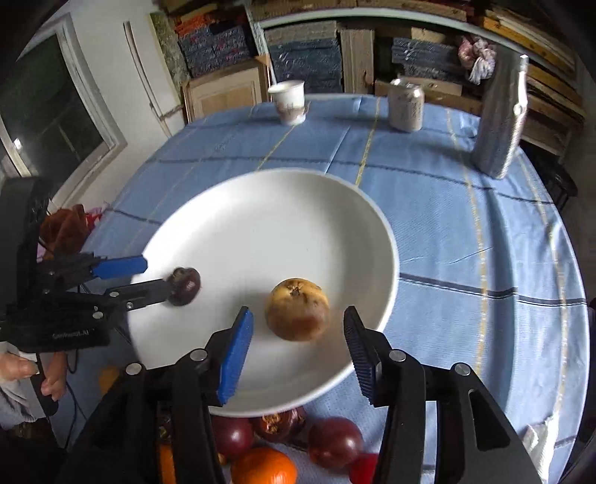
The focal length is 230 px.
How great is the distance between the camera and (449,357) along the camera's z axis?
144 mm

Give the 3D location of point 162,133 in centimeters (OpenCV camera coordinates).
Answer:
(-90.1, -79.3, 116.5)

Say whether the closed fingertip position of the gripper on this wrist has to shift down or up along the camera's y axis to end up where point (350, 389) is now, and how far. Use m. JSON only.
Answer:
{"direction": "down", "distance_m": 0.068}

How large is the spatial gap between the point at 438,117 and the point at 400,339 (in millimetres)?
454

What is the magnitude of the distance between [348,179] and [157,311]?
0.27 m

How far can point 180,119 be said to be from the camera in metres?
1.25

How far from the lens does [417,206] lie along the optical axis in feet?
0.78

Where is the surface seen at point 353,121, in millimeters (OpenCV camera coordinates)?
(104, -258, 384)

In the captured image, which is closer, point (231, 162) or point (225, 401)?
point (225, 401)

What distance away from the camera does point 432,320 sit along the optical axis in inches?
6.54

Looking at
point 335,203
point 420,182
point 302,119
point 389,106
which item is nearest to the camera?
point 335,203

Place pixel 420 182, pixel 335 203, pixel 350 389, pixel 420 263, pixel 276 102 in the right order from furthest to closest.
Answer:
1. pixel 276 102
2. pixel 420 182
3. pixel 335 203
4. pixel 420 263
5. pixel 350 389

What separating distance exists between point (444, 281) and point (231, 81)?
142.4 cm

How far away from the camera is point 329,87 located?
1.03m

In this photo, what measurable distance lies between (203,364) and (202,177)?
35.9 cm

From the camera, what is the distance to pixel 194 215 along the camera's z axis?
0.846 ft

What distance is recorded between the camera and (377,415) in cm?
13.4

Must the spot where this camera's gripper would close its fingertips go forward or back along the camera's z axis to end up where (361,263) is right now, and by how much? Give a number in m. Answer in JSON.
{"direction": "forward", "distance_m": 0.058}

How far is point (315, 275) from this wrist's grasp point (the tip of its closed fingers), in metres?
0.07

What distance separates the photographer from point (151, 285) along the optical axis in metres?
0.14

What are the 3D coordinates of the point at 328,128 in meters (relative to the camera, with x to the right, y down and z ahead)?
(0.053, -0.234, 0.379)

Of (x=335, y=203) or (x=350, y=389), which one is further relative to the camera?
(x=335, y=203)

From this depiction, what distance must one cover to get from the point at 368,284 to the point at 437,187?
0.18 m

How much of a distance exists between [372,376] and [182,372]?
67mm

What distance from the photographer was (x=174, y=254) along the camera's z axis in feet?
0.78

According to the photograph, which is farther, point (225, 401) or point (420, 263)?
point (420, 263)

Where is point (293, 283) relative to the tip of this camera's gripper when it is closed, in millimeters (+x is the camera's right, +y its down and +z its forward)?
(-5, -16, 26)
